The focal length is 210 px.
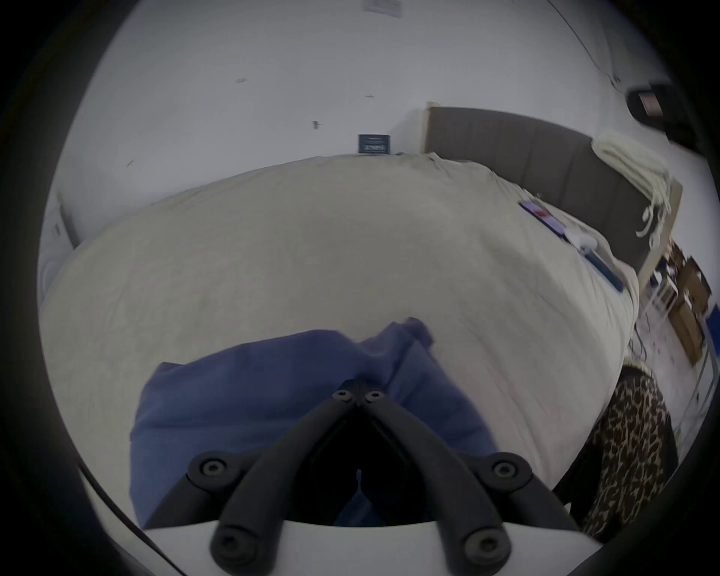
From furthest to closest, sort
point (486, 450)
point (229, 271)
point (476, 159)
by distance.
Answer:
point (476, 159) > point (229, 271) > point (486, 450)

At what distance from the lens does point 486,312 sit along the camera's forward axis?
7.81 inches

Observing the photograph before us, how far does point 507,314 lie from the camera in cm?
19.6

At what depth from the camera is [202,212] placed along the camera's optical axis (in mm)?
386

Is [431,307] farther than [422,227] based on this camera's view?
No

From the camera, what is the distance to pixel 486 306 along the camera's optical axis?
20.4 cm

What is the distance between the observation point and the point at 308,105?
729mm

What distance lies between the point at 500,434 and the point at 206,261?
379 millimetres

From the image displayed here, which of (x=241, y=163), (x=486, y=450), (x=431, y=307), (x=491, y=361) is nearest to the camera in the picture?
(x=486, y=450)

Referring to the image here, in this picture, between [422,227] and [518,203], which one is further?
[518,203]

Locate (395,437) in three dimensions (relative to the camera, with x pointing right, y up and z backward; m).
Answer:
(0.012, -0.052, -0.062)

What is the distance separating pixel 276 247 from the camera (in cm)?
27.0

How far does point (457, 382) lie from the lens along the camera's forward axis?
0.482 ft

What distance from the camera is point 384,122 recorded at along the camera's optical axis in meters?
0.900

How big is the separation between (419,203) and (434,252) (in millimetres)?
177

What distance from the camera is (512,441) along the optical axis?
0.107 metres

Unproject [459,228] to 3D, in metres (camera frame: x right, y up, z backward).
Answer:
(0.167, 0.102, -0.326)

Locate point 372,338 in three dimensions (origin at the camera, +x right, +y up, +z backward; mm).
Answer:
(10, -41, -170)

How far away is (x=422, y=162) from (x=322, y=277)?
0.775 meters

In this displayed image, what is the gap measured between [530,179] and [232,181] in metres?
1.030

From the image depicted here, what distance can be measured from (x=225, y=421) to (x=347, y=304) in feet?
0.482

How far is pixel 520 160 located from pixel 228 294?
0.872 m
